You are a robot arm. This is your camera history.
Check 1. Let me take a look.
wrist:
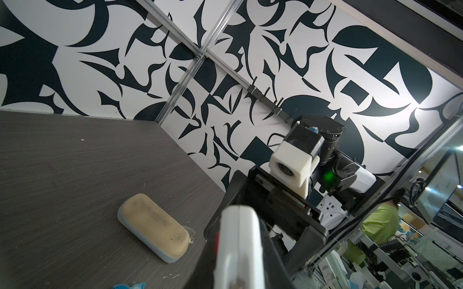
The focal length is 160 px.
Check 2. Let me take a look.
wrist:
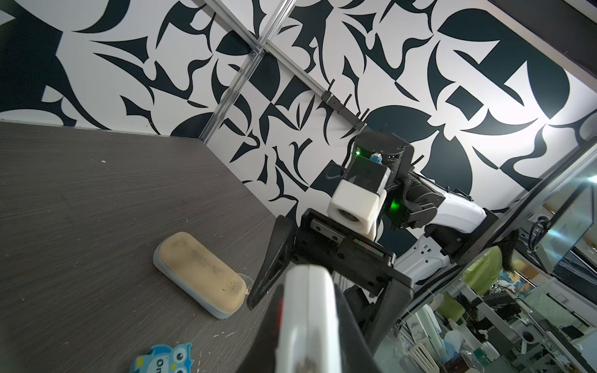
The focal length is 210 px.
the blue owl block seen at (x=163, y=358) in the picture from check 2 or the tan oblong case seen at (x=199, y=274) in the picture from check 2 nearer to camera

blue owl block

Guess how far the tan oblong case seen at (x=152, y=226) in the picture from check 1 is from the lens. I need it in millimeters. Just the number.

367

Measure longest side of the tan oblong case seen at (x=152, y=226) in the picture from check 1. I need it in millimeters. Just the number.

179

